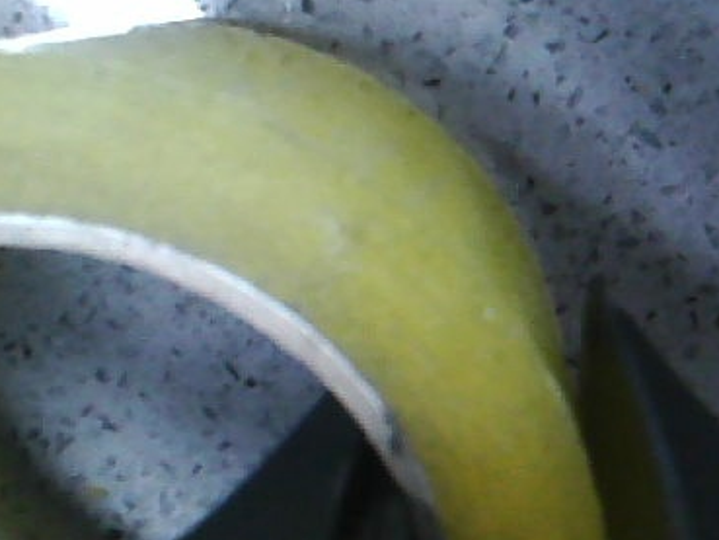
Q: How far is the tape from the fingertips, broken down into sideways, up-down and forward-back? Use cm. Reply in plain English.
A: Expressed in the hand's own frame, the displacement to the tape is 2.5 centimetres left, 3.9 centimetres up and 2.1 centimetres back.
